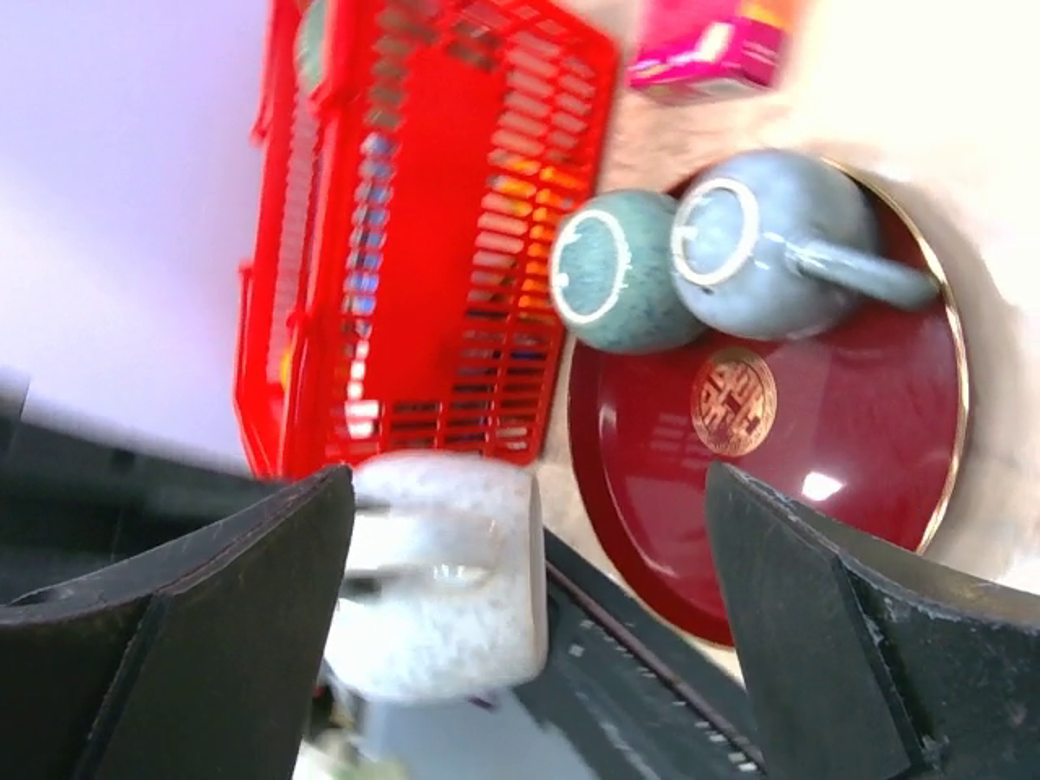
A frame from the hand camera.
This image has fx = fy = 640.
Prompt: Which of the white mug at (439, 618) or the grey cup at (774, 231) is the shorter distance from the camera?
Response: white mug

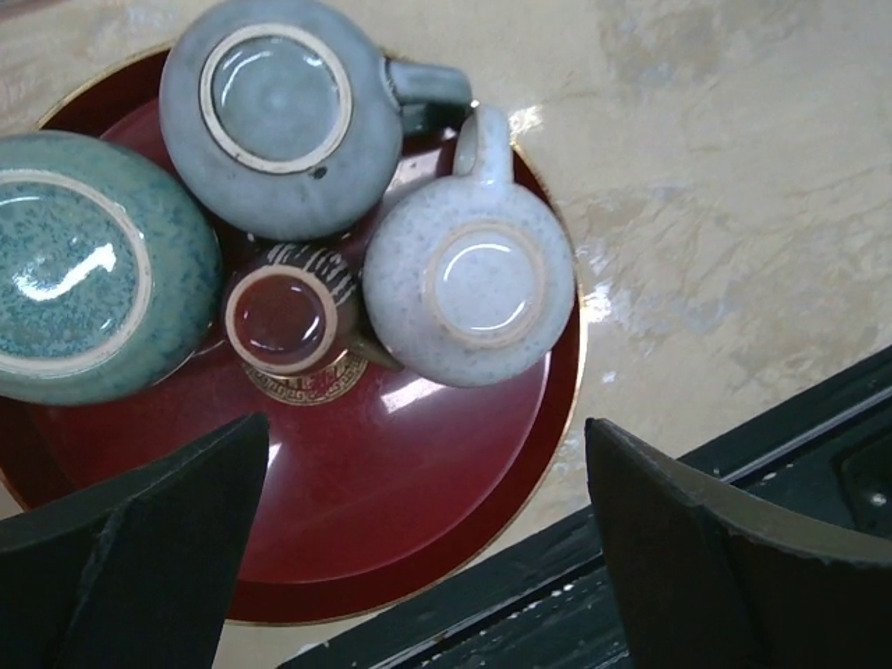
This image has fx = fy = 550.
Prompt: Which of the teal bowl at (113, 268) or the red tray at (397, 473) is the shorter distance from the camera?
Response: teal bowl

